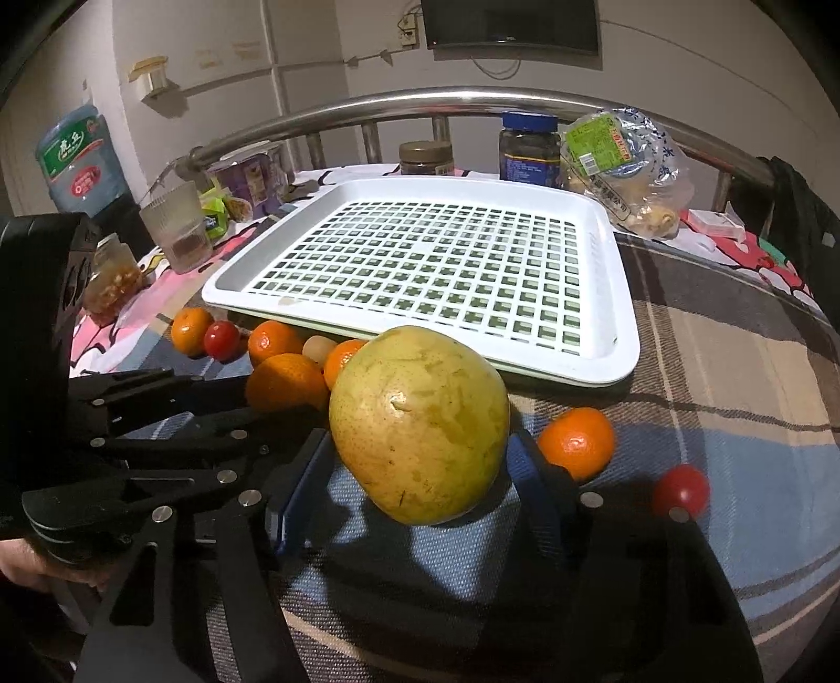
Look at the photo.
depth at the white perforated tray: 23.7 centimeters
real distance the large yellow-green speckled pear-shaped fruit located at x=418, y=406 to the bagged snack located at x=617, y=157: 36.1 centimeters
camera-to-bagged snack located at x=617, y=157 distance: 26.2 centimeters
deeper object, the large yellow-green speckled pear-shaped fruit vs the red tomato located at x=223, y=335: The red tomato
width (the large yellow-green speckled pear-shaped fruit): 6.7 centimeters
